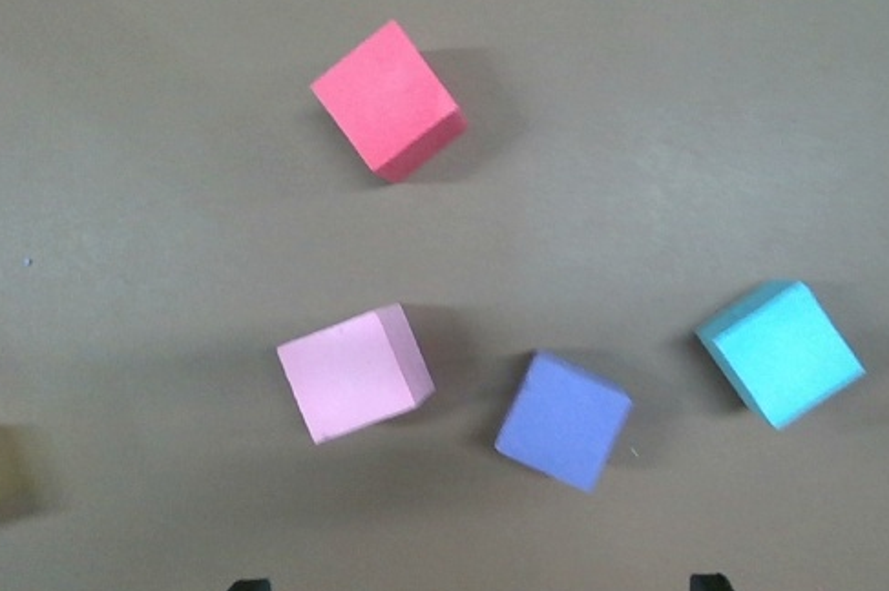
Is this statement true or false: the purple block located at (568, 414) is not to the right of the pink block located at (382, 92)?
false
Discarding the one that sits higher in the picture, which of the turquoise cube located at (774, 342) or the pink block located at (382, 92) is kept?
the turquoise cube
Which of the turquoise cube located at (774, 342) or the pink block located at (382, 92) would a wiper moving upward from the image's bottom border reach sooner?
the turquoise cube
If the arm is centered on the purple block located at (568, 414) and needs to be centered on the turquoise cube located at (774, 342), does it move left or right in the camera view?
right
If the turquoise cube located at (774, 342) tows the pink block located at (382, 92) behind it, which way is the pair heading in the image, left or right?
right
